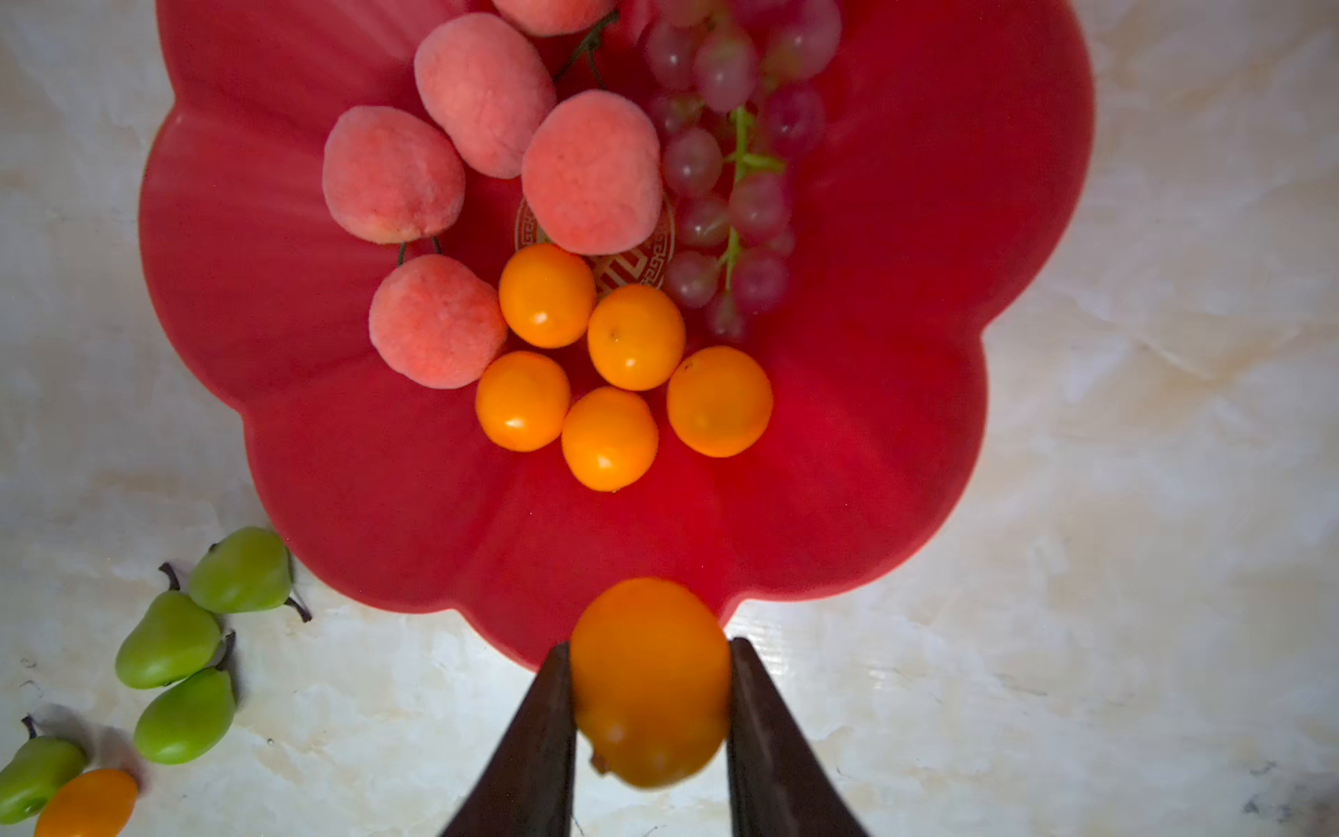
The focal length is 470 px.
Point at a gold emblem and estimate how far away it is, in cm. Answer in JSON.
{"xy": [639, 266], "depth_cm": 16.9}
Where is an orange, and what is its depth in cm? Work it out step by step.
Pixel: (648, 646)
Edge pixels: (573, 689), (730, 675)
Apparent size = sqrt((730 - 573)^2 + (689 - 675)^2) = 158 px
True size: about 2.7 cm
Depth = focal length * true size / apparent size = 470 * 2.7 / 158 = 8.0 cm
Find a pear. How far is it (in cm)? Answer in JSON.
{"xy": [169, 646], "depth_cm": 19.9}
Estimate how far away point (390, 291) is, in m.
0.14
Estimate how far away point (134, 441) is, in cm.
21.6
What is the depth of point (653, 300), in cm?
14.7
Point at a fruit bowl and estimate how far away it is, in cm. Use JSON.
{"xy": [425, 521], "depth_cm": 16.0}
